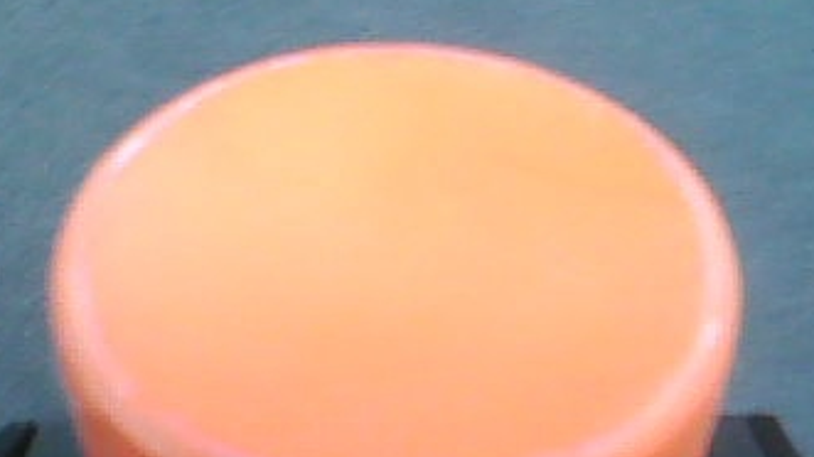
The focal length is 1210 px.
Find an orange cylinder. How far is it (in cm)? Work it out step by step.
Pixel: (394, 303)
Edge pixels: (77, 420), (714, 420)
Apparent size = 714 − 77 = 637 px
Physical size ≈ 3.7 cm
Distance from the camera = focal length × physical size / apparent size = 1210 × 3.7 / 637 = 7.0 cm
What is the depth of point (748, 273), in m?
0.196
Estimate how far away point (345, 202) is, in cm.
8.1
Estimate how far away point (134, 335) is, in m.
0.071
